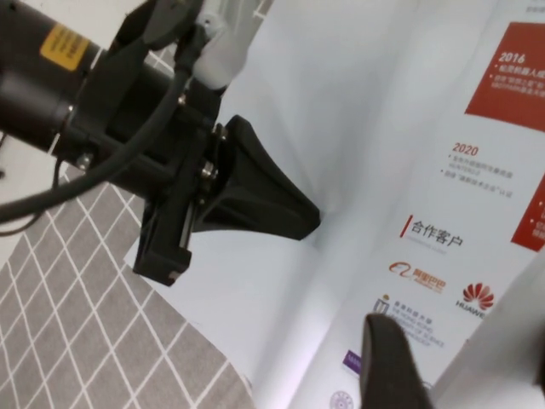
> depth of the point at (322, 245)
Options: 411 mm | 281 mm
281 mm
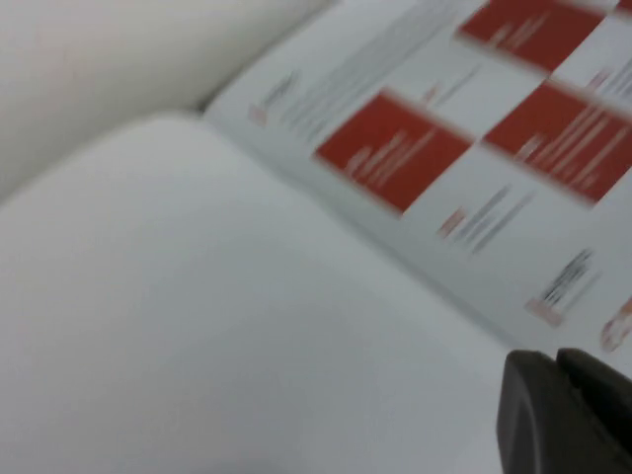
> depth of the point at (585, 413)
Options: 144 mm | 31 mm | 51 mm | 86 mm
86 mm
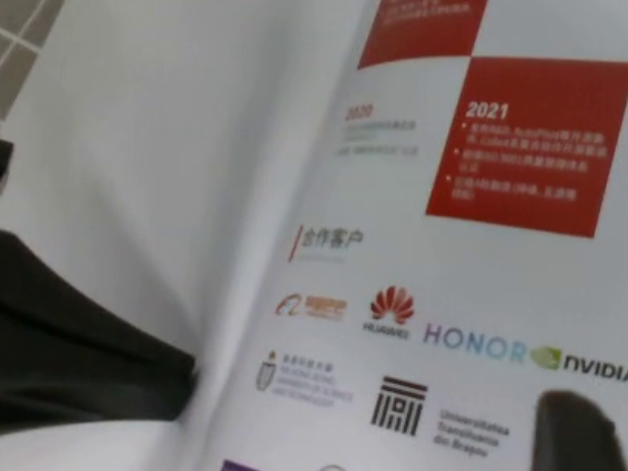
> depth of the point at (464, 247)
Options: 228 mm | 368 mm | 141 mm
228 mm
